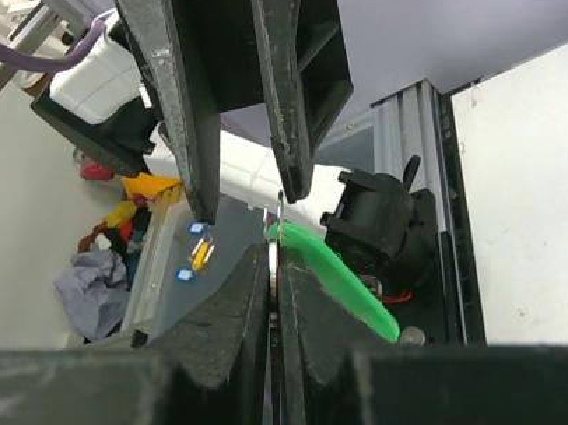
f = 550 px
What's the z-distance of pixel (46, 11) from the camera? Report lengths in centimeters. 74.0 cm
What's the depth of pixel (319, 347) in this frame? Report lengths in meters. 0.080 m
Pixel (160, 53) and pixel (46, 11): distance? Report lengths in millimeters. 696 mm
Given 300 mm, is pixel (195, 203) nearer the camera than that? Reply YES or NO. YES
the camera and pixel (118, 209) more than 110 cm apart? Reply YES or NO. YES
